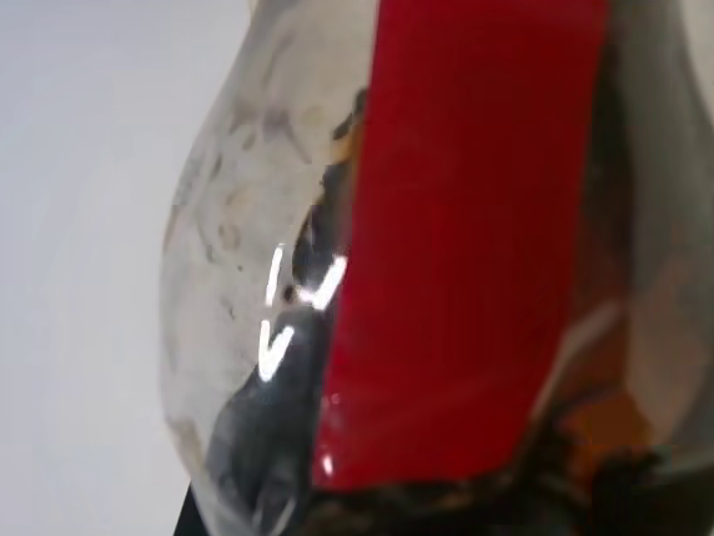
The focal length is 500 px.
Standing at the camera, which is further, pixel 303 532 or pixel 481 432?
pixel 481 432

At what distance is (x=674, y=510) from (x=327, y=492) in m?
0.123

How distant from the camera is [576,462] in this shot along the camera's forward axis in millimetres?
77

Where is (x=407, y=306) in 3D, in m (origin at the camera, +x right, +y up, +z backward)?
(0.015, -0.012, -0.150)

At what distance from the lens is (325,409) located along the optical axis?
0.082m

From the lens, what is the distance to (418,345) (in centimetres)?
14.4

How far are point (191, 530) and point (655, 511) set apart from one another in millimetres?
118

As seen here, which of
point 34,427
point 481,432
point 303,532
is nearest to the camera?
point 303,532

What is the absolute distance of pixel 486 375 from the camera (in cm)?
14.1

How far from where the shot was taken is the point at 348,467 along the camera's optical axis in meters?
0.066

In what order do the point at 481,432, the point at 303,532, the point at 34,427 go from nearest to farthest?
the point at 303,532 → the point at 481,432 → the point at 34,427

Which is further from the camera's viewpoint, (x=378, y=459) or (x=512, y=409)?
(x=512, y=409)

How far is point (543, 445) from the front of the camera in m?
0.081

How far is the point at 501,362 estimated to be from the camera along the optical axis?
14.6 cm

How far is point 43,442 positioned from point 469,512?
0.478 metres

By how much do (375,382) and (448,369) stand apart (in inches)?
0.85

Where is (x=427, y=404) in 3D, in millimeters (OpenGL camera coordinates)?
(17, -34, -123)

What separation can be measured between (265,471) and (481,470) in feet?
0.102

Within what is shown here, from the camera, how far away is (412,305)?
0.151 metres

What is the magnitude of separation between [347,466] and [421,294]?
9.1 centimetres

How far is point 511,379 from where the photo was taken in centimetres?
14.3

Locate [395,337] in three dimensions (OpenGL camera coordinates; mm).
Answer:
(11, -20, -145)
